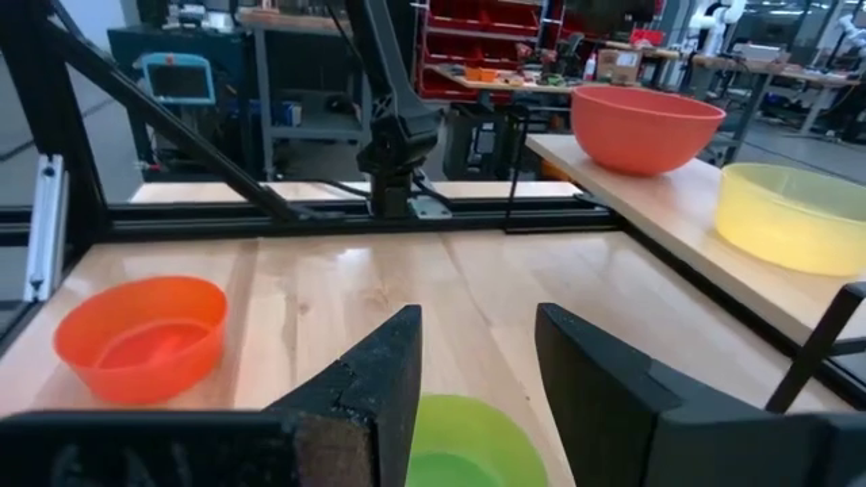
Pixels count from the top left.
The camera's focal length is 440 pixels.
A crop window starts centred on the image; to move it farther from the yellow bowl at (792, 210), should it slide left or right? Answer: left
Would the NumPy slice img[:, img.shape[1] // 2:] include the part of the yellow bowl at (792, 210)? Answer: yes
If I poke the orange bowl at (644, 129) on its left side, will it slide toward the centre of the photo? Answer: no
